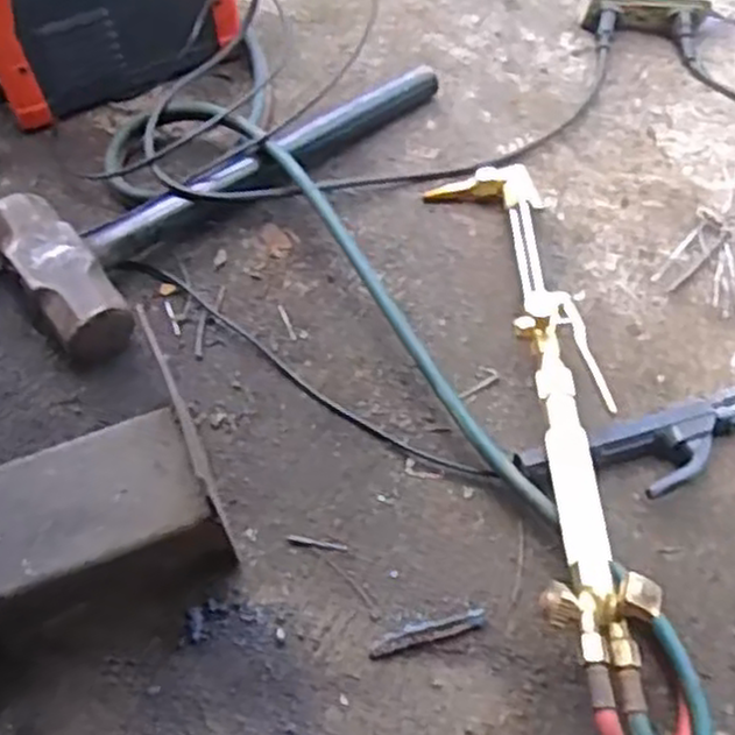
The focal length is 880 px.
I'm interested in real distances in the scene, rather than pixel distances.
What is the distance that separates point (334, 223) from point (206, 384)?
171 millimetres

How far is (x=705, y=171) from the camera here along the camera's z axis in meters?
0.81

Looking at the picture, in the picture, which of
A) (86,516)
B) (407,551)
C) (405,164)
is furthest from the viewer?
(405,164)

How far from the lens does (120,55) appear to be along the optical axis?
32.92 inches

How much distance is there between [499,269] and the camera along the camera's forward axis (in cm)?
76.6

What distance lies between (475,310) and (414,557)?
22.2 centimetres

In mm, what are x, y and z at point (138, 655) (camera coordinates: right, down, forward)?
(-159, 199, 614)

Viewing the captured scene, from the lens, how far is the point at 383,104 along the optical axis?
84.1 centimetres

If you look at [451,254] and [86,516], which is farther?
[451,254]

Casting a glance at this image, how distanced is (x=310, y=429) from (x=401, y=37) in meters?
0.46

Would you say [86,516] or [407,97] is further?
[407,97]

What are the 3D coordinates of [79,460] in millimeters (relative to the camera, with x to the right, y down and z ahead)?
(-194, 63, 595)

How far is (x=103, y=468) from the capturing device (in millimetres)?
588

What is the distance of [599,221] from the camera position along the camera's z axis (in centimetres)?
78.9

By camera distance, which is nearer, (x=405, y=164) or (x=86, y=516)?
(x=86, y=516)

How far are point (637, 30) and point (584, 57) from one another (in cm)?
7.5

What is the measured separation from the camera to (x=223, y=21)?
0.85 meters

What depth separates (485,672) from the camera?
601 millimetres

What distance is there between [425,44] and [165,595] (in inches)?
24.00

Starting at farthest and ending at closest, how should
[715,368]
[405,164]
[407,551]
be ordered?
[405,164] > [715,368] > [407,551]

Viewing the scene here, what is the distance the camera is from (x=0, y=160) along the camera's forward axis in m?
0.84

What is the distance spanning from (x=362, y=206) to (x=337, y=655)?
401 millimetres

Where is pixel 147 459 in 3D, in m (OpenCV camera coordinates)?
(-0.146, 0.061, 0.587)
